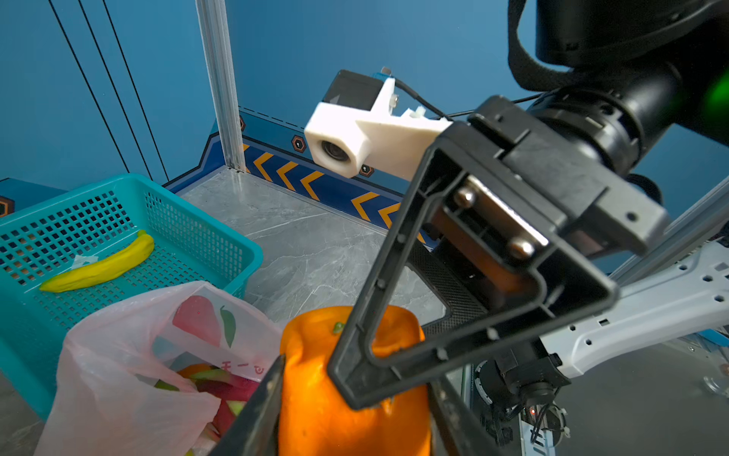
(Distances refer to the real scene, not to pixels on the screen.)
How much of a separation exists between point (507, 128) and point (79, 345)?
29.6cm

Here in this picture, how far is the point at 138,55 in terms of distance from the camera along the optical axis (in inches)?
19.30

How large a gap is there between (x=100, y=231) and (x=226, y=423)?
0.431 m

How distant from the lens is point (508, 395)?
14.59 inches

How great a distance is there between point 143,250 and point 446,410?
1.898 ft

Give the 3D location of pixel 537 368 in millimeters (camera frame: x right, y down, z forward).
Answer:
(223, 165, 313)

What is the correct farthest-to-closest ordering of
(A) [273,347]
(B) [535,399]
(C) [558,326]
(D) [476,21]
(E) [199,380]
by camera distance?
1. (D) [476,21]
2. (B) [535,399]
3. (E) [199,380]
4. (A) [273,347]
5. (C) [558,326]

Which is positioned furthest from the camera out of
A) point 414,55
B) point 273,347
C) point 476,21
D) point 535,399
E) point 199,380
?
point 414,55

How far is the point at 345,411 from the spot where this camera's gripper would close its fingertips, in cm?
1.4

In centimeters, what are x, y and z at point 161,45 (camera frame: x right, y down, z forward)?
(-39.7, -34.2, 52.2)

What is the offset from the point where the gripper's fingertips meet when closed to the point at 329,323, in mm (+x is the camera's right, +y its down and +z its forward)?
(-9, -16, 2)

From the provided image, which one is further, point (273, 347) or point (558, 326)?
point (273, 347)

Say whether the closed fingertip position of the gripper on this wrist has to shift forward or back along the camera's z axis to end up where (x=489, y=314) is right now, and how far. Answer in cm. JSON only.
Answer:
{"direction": "back", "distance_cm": 1.9}

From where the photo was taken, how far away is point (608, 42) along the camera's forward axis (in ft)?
0.334

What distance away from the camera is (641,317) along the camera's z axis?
26.7 cm

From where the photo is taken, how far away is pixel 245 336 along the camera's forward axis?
0.841ft

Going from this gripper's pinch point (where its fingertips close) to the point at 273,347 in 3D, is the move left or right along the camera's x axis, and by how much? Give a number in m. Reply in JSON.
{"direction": "left", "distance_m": 0.082}

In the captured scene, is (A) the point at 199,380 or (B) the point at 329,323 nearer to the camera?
(B) the point at 329,323

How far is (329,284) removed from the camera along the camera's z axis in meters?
0.515

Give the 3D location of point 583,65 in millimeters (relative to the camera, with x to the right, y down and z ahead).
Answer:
(101, -66, 113)

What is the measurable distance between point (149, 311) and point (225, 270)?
0.238 metres

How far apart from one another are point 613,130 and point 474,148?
0.242 ft

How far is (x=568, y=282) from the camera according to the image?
70 mm

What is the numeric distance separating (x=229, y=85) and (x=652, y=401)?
107.5 centimetres

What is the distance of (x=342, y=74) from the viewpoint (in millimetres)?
143

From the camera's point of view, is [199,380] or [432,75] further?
[432,75]

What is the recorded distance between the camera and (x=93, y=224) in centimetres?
46.4
